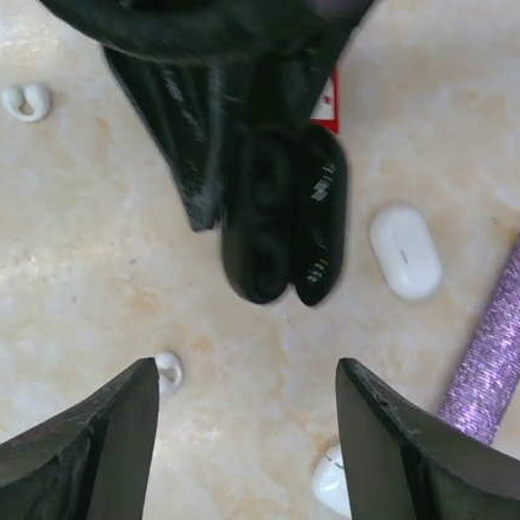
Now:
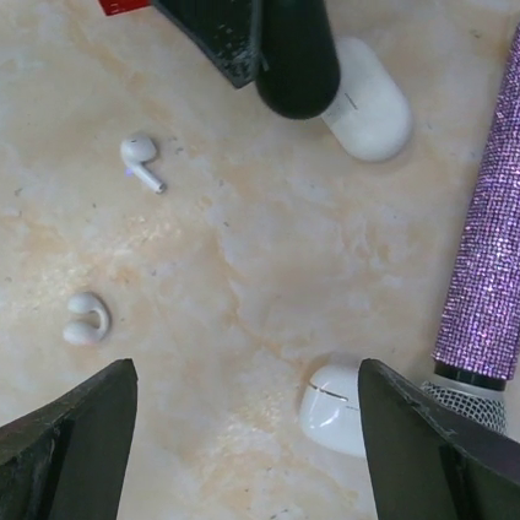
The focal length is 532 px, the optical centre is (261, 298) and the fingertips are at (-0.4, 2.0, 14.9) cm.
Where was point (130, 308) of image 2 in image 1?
[200, 370]
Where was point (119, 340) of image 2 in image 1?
[185, 393]
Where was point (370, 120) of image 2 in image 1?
[411, 269]
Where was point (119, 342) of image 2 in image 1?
[185, 395]
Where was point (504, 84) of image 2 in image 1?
[509, 263]
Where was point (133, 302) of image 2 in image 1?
[203, 366]
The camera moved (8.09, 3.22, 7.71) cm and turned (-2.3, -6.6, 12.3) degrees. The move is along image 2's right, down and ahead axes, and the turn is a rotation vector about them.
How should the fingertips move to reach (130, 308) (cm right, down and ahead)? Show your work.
Same point in image 1: (200, 370)
Lens distortion: small
Without the rotation = (200, 370) rotated by (2.3, 6.6, -12.3) degrees = (276, 353)
Shift in x = 276 - 130 = 146 px
Pixels from centre = 276 - 261 = 15 px
Depth = (focal length * move right - pixels from centre * move ahead) / shift = (532 * 8.09 - 15 * 7.71) / 146 = (4303.88 - 115.65) / 146 = 4188.23 / 146 = 28.7 cm
Right of the camera = (x - centre x) * depth / focal length = (130 - 261) * 28.7 / 532 = -7.1 cm
Down from the camera = (y - centre y) * depth / focal length = (308 - 298) * 28.7 / 532 = 0.5 cm
From the fingertips = (right, down, depth) - fingertips = (-7.1, 0.5, 28.7) - (-0.4, 2.0, 14.9) = (-6.7, -1.5, 13.8) cm
Would closing now pinch that exact spot? no
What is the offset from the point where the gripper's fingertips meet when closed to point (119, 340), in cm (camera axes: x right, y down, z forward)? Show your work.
Same point in image 1: (185, 393)
Lens distortion: small
Without the rotation = (185, 393) rotated by (2.3, 6.6, -12.3) degrees = (266, 378)
Shift in x = 266 - 119 = 147 px
Pixels from centre = 266 - 261 = 5 px
Depth = (focal length * move right - pixels from centre * move ahead) / shift = (532 * 8.09 - 5 * 7.71) / 147 = (4303.88 - 38.55) / 147 = 4265.33 / 147 = 29.0 cm
Right of the camera = (x - centre x) * depth / focal length = (119 - 261) * 29.0 / 532 = -7.7 cm
Down from the camera = (y - centre y) * depth / focal length = (340 - 298) * 29.0 / 532 = 2.3 cm
From the fingertips = (right, down, depth) - fingertips = (-7.7, 2.3, 29.0) - (-0.4, 2.0, 14.9) = (-7.3, 0.3, 14.1) cm
Would closing now pinch that exact spot? no
